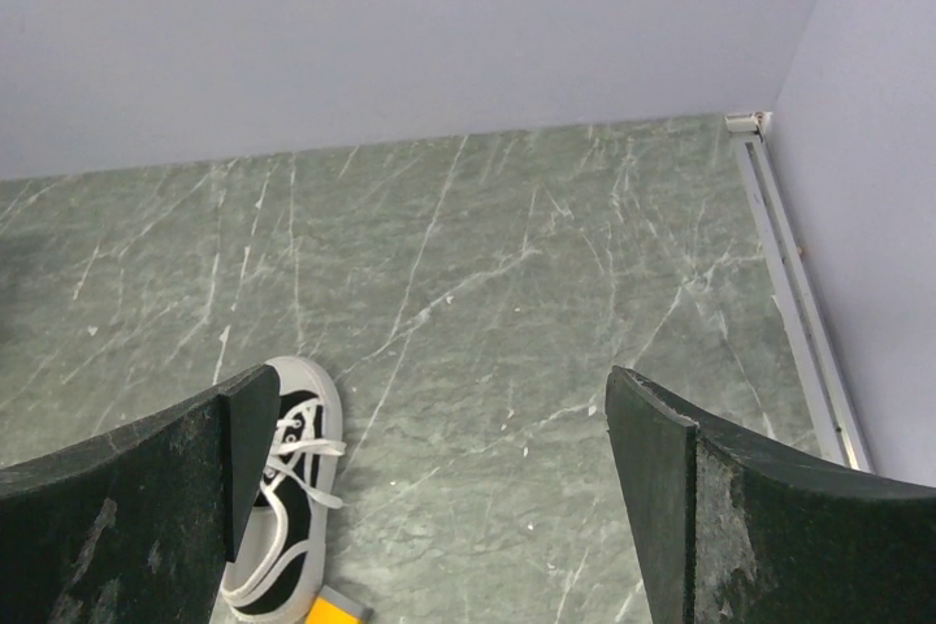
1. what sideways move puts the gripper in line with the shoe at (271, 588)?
My estimate is 146 millimeters to the left.
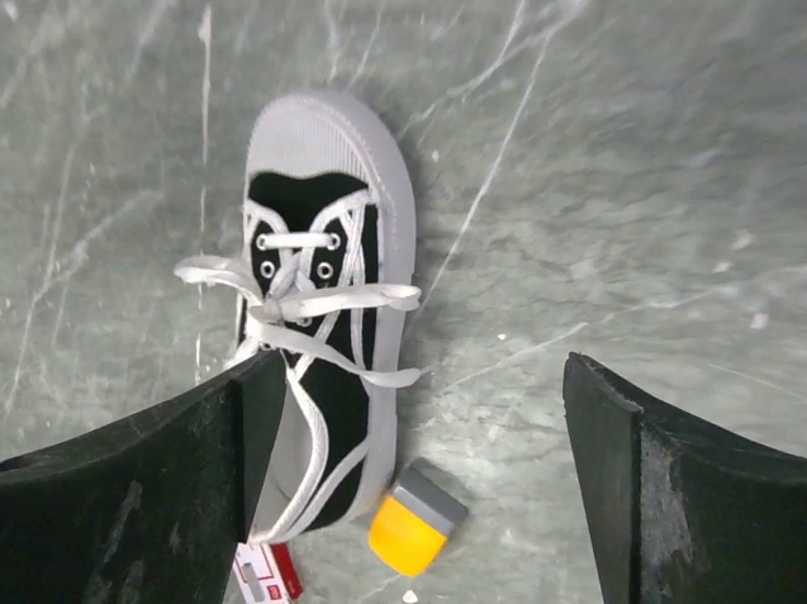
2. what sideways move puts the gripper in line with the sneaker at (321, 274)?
My estimate is 59 millimeters to the left.
